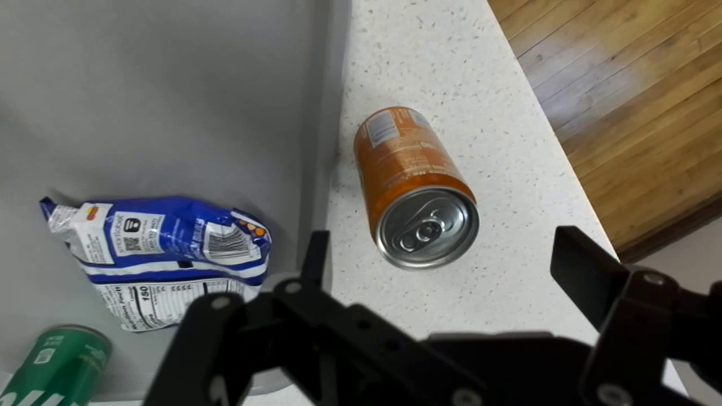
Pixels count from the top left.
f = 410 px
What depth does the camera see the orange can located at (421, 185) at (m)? 0.195 m
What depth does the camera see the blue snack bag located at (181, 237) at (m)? 0.263 m
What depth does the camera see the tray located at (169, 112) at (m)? 0.256 m
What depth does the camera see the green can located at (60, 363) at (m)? 0.316 m
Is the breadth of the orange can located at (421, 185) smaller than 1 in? no
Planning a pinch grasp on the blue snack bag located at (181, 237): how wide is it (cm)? 12.4 cm
